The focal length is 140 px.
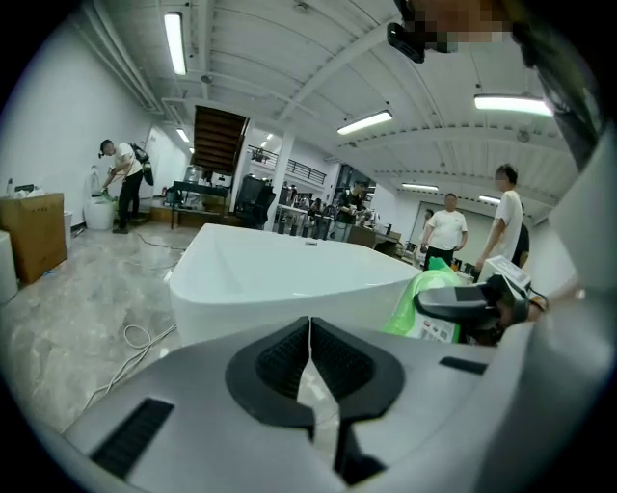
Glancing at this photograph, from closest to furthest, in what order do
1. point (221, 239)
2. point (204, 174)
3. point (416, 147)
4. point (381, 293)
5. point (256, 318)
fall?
point (256, 318) → point (381, 293) → point (221, 239) → point (416, 147) → point (204, 174)

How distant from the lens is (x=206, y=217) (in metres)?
2.759

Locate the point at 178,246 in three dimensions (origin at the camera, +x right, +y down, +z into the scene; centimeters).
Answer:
(-170.5, 0.2, 157.7)

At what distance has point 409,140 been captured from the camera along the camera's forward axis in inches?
82.70

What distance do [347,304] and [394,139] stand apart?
3513mm

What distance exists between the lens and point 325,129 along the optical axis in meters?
3.022

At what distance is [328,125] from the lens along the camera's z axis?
282.5 cm

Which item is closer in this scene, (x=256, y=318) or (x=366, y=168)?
(x=256, y=318)

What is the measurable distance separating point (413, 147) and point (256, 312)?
408.4 cm

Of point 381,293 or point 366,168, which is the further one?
point 366,168

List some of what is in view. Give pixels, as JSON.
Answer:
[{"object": "bottle", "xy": [405, 309]}]

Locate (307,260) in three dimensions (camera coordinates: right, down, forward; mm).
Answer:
(1, 98, 1041)

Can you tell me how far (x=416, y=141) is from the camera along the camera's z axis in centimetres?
198.7

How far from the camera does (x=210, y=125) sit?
268.4cm

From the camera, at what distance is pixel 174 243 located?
1.650 meters

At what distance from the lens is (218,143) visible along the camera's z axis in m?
3.268

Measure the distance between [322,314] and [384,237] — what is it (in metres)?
1.979

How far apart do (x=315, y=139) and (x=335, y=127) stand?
29.70 inches
